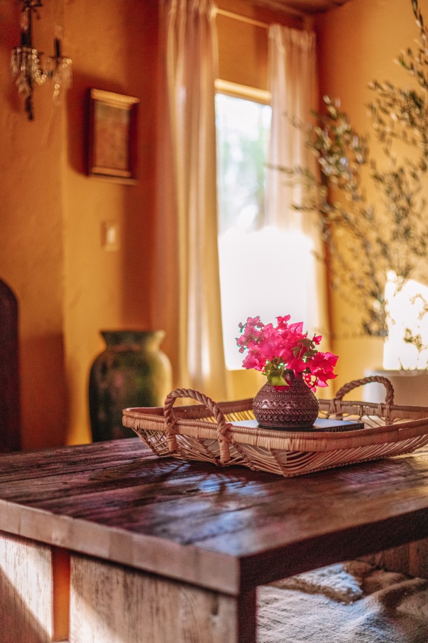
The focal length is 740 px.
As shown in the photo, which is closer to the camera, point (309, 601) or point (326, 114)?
point (309, 601)

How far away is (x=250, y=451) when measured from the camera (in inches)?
66.7

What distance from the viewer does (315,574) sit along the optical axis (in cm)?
233

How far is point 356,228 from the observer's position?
4.60 m

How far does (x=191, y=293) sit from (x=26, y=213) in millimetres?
1035

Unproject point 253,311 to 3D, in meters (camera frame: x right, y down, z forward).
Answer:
(0.25, -0.06, 4.71)

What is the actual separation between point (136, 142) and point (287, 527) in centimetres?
319

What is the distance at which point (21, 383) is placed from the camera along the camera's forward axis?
355 centimetres

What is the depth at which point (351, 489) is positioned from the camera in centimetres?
154

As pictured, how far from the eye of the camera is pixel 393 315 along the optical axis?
13.9ft

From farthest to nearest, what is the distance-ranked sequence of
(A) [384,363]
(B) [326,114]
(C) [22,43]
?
1. (B) [326,114]
2. (A) [384,363]
3. (C) [22,43]

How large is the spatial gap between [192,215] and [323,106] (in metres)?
1.52

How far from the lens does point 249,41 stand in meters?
4.72

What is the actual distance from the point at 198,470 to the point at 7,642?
55 centimetres

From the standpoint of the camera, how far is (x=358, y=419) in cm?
231

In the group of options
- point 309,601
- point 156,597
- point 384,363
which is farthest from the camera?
point 384,363

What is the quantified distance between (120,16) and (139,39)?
0.16 metres

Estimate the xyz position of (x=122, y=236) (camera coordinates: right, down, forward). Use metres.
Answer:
(-0.50, -0.47, 4.08)

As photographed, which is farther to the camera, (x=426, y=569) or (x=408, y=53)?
(x=408, y=53)

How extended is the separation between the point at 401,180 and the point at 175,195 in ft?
4.26

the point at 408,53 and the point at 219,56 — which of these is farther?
the point at 219,56

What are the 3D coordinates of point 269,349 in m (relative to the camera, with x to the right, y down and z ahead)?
(0.14, 0.07, 1.84)

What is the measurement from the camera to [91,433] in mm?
3629
